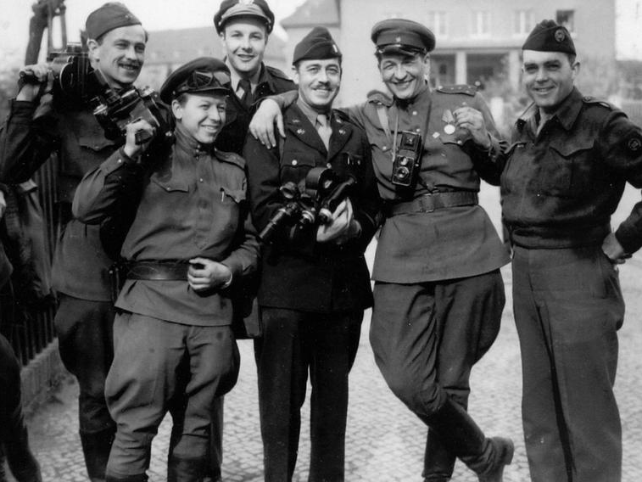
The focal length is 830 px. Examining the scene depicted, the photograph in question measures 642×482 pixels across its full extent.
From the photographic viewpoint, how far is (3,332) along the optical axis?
5.28 m

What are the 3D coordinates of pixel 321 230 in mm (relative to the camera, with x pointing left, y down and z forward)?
(0, -49, 3830)

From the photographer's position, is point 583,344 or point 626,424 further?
point 626,424

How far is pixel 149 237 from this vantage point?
12.2 ft

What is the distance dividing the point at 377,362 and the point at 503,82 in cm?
3387

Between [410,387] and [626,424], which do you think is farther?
[626,424]

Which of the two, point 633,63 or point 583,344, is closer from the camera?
point 583,344

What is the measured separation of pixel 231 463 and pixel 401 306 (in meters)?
1.53

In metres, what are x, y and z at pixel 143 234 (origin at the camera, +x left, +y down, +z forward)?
(0.80, -0.03, 3.71)

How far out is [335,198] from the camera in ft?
12.3

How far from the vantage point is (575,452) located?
3855 millimetres

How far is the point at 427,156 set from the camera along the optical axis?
4206mm

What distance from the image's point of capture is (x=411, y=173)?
13.4 feet

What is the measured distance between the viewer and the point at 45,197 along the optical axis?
6283 millimetres

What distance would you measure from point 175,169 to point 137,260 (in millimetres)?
448

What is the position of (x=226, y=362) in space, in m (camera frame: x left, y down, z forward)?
(0.42, 0.55, 3.72)

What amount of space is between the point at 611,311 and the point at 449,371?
33.4 inches

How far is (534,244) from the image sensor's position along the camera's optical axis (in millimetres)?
3913

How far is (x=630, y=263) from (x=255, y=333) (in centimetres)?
887

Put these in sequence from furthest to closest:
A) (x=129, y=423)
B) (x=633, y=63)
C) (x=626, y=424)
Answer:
(x=633, y=63) → (x=626, y=424) → (x=129, y=423)

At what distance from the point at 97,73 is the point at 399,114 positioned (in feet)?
5.01

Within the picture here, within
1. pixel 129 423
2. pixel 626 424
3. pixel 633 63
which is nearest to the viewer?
pixel 129 423

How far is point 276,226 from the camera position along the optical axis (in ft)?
12.0
